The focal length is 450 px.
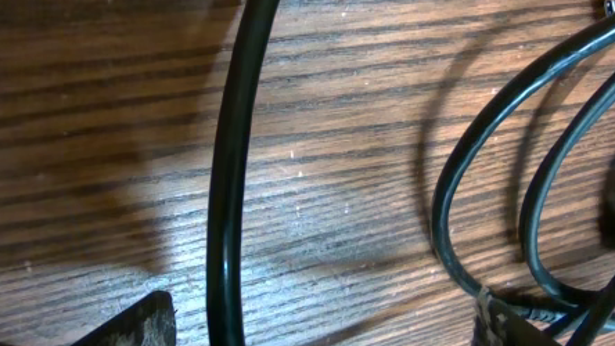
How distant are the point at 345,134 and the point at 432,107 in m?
0.024

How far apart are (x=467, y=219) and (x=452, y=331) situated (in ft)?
0.138

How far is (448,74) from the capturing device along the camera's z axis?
108 millimetres

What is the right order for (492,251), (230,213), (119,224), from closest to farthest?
(230,213) → (119,224) → (492,251)

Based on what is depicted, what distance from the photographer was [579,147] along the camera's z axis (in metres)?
0.131

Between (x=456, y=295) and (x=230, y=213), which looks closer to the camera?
(x=230, y=213)

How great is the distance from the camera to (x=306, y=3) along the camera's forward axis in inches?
3.64

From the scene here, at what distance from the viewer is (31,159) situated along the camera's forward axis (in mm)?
90

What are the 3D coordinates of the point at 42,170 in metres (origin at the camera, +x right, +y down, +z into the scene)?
(-0.052, 0.000, 0.091)

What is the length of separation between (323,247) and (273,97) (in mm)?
42

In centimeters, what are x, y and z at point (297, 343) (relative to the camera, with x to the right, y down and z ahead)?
(-0.3, 4.8, 12.8)

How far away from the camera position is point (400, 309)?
135mm

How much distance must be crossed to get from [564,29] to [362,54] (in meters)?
0.057

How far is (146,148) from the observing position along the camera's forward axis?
0.095m

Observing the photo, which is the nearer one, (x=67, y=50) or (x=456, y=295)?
(x=67, y=50)

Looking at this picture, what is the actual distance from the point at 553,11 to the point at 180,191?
4.00 inches

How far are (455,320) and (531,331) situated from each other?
73 mm

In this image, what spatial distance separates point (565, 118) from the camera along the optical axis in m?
0.125

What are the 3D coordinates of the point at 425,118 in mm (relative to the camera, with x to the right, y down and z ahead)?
(30, -14, 111)

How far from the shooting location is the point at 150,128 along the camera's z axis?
0.094 meters

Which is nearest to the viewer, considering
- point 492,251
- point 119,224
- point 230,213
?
point 230,213

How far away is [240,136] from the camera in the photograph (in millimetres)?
81
